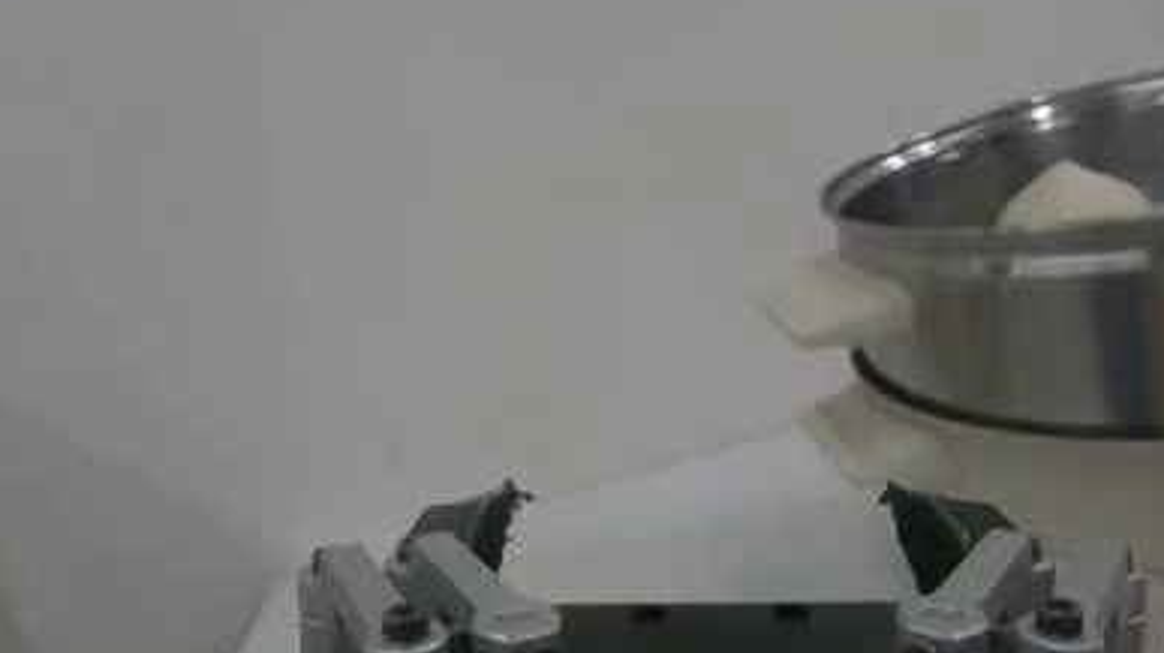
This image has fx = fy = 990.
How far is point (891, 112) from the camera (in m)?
0.710
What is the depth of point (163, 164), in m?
0.667
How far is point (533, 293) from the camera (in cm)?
71.6
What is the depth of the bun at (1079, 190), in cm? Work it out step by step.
Real size ≈ 5.5 cm
Opposite edges: (1008, 201), (1130, 184)
Apparent size = √((1130 - 1008)² + (201 - 184)²) = 123 px
Depth = focal length · real size / apparent size = 990 · 5.5 / 123 = 44.3 cm
